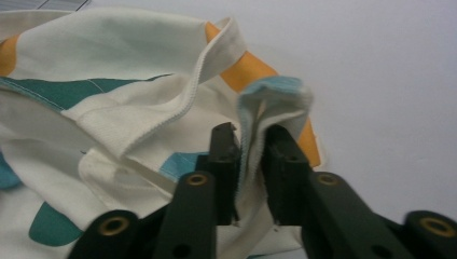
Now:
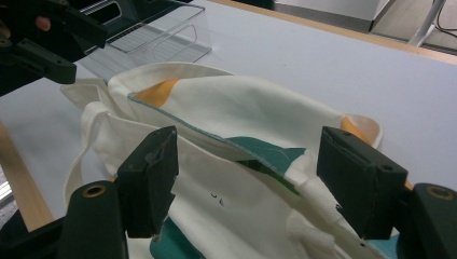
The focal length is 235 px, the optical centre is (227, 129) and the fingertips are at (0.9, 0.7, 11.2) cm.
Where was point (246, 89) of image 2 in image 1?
[99, 22]
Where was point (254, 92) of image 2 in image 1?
[110, 23]
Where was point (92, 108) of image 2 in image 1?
out of view
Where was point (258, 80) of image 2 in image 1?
[110, 8]
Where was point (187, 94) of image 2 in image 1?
[38, 47]
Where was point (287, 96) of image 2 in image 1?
[144, 17]
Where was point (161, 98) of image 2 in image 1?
[9, 61]
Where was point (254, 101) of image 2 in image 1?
[117, 35]
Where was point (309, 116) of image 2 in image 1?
[174, 33]
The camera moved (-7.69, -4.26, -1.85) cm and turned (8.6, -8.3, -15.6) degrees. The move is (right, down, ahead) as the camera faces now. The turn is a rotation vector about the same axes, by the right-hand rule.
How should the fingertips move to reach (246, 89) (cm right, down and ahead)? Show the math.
Match in image 1: (99, 22)
Lens distortion: small
Without the rotation = (99, 22) rotated by (-8.6, 8.3, 15.6) degrees = (170, 44)
Disparity in x = 170 - 246 = -76 px
Pixels from centre = 170 - 227 = -57 px
Depth = (focal length * move right - pixels from centre * move ahead) / disparity = (235 * (-7.69) - (-57) * (-1.85)) / (-76) = (-1807.15 - 105.45) / (-76) = -1912.6 / (-76) = 25.2 cm
Right of the camera = (x - centre x) * depth / focal length = (246 - 227) * 25.2 / 235 = 2.0 cm
Down from the camera = (y - centre y) * depth / focal length = (89 - 129) * 25.2 / 235 = -4.3 cm
Offset = (right, down, depth) - fingertips = (2.0, -4.3, 25.2) - (0.9, 0.7, 11.2) = (1.1, -5.0, 14.0) cm
Between the fingers? no
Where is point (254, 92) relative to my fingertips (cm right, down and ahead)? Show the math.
Match in image 1: (110, 23)
Lens distortion: small
Without the rotation = (110, 23) rotated by (-8.6, 8.3, 15.6) degrees = (179, 47)
Disparity in x = 179 - 254 = -75 px
Pixels from centre = 179 - 227 = -48 px
Depth = (focal length * move right - pixels from centre * move ahead) / disparity = (235 * (-7.69) - (-48) * (-1.85)) / (-75) = (-1807.15 - 88.8) / (-75) = -1895.95 / (-75) = 25.3 cm
Right of the camera = (x - centre x) * depth / focal length = (254 - 227) * 25.3 / 235 = 2.9 cm
Down from the camera = (y - centre y) * depth / focal length = (92 - 129) * 25.3 / 235 = -4.0 cm
Offset = (right, down, depth) - fingertips = (2.9, -4.0, 25.3) - (0.9, 0.7, 11.2) = (2.0, -4.7, 14.1) cm
Between the fingers? no
